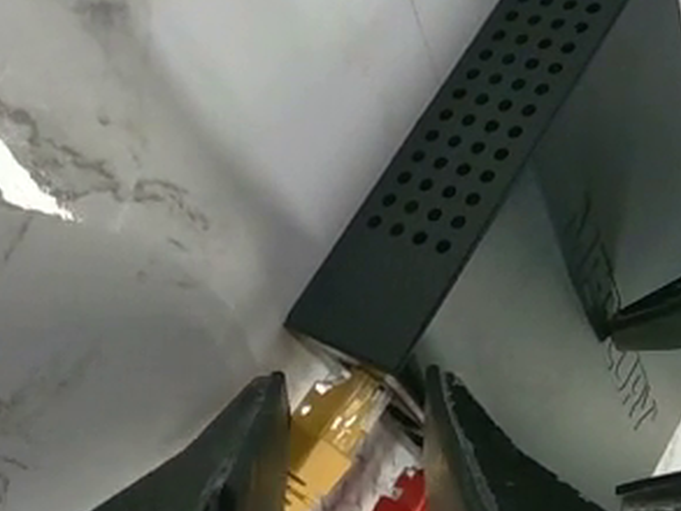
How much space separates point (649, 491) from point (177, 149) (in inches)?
4.62

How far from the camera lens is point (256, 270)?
149 millimetres

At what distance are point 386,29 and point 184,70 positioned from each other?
4.4cm

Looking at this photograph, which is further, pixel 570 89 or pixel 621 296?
pixel 621 296

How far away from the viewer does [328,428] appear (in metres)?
0.153

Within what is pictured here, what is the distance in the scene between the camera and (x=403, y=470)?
205 mm

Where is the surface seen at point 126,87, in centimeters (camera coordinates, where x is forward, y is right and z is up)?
(11.9, -2.8, 2.2)

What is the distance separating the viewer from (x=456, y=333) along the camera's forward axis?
0.154 meters

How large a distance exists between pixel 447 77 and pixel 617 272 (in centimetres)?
6.3

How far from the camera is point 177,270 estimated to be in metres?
0.136

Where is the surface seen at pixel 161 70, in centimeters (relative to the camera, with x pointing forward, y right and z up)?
(12.3, -2.4, 2.5)

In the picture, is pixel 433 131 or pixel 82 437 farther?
pixel 433 131

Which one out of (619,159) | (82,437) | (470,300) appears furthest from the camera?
(619,159)

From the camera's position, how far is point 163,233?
0.131m

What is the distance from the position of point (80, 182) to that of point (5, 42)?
2.0 cm

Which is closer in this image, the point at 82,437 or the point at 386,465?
the point at 82,437

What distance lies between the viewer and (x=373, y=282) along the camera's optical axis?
0.506 ft

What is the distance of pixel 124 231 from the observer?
12.6 cm

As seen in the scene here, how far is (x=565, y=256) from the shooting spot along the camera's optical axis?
0.178 metres

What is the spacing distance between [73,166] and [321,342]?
54mm

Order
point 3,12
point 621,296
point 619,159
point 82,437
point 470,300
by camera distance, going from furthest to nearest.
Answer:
1. point 621,296
2. point 619,159
3. point 470,300
4. point 82,437
5. point 3,12

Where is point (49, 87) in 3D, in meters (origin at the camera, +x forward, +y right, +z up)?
(0.111, -0.035, 0.020)

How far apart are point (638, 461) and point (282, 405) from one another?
0.156 m
